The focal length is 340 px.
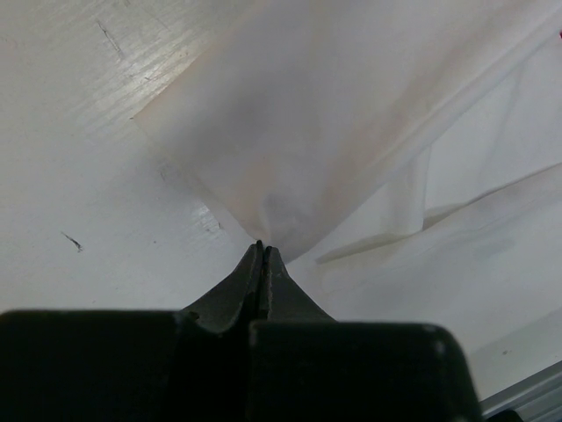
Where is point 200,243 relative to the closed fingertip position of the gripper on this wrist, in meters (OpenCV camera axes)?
(-0.039, -0.001, 0.047)

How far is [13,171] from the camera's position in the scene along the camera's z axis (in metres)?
0.166

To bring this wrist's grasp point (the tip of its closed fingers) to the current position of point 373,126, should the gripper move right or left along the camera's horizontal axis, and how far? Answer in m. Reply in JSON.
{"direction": "right", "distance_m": 0.055}

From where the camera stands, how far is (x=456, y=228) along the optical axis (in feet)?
0.704

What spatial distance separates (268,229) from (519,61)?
15.6 centimetres

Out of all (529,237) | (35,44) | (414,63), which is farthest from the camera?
(529,237)

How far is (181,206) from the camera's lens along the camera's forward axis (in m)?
0.186

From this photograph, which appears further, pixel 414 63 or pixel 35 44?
pixel 414 63

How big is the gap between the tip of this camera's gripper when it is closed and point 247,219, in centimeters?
4.7

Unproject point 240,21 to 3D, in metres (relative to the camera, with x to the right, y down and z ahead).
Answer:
(-0.018, -0.085, 0.152)

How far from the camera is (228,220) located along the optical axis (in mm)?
193

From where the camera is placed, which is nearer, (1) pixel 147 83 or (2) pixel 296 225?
(1) pixel 147 83

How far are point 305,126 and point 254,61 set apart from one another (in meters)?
0.040

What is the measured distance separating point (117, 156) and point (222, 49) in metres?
0.073

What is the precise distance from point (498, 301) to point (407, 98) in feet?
0.565

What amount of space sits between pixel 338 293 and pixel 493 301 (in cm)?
12.1

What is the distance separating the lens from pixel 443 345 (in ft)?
0.105

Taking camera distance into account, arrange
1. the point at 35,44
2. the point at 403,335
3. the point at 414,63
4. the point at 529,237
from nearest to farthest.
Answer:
the point at 403,335 → the point at 35,44 → the point at 414,63 → the point at 529,237

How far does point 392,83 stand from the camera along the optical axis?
173 millimetres

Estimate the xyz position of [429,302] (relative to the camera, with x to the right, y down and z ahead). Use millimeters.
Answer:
(106, 63, 241)

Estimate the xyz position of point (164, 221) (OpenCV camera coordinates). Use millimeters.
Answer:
(-63, 5, 188)

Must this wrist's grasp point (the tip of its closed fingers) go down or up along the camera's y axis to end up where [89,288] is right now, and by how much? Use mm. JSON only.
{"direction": "down", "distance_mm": 26}

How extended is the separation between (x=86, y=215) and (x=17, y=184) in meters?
0.035

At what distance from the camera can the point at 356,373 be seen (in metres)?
0.030

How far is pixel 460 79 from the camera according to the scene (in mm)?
172

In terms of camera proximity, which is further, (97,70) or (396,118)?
(396,118)

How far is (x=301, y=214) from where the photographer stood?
0.635ft
